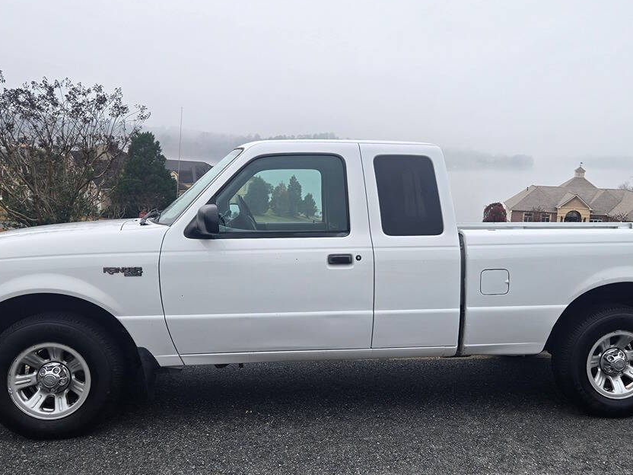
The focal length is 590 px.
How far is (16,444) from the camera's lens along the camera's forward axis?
392 cm

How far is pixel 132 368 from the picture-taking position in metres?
4.25

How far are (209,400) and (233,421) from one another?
54 cm

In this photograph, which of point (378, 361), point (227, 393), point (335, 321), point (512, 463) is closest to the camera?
point (512, 463)

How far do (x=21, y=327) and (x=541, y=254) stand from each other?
356cm

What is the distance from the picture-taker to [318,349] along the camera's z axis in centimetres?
413

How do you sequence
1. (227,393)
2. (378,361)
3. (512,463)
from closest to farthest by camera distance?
(512,463) → (227,393) → (378,361)

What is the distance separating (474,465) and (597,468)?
0.74 m

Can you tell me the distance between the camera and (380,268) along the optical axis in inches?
160

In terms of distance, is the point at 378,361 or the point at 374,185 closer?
the point at 374,185

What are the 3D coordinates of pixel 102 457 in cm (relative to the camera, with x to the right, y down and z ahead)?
(-132, 137, 367)

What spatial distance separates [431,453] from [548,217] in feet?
190

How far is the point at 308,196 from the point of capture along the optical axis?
4.22 metres

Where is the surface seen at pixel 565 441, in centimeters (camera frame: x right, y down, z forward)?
(167, 136, 377)

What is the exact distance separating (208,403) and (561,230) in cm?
303

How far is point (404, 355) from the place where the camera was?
13.9 ft

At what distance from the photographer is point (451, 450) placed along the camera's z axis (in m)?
3.66

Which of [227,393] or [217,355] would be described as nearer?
[217,355]

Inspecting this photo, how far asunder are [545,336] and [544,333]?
0.03m

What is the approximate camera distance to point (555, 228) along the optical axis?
4.49 metres

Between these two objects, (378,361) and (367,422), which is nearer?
(367,422)

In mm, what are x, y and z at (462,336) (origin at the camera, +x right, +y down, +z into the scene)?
(1061, 723, 4194)

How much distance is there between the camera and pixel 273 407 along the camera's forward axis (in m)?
4.47
